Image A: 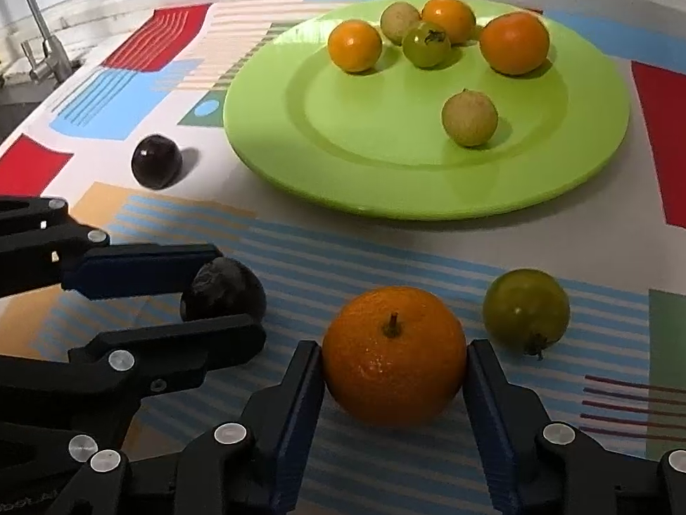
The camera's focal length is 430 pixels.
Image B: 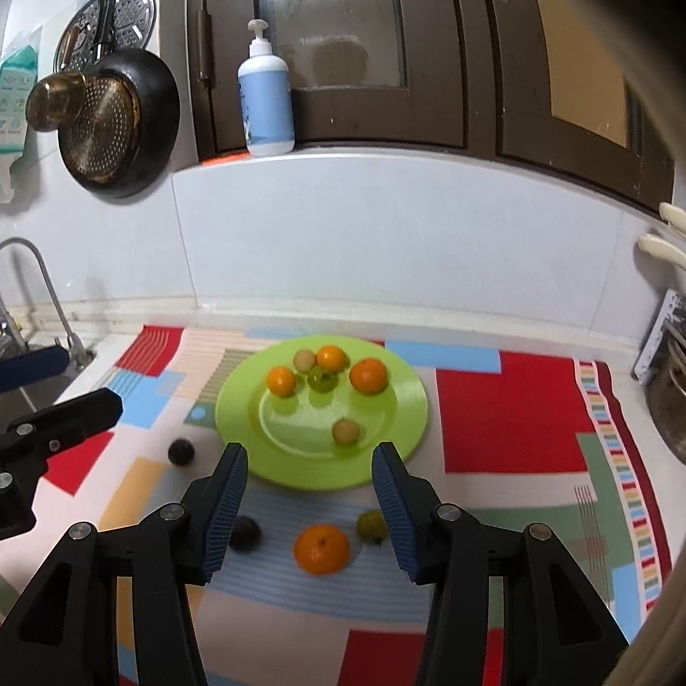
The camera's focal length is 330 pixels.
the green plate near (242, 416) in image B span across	216 mm.
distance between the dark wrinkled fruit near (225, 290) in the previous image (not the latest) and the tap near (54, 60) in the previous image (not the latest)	439 mm.
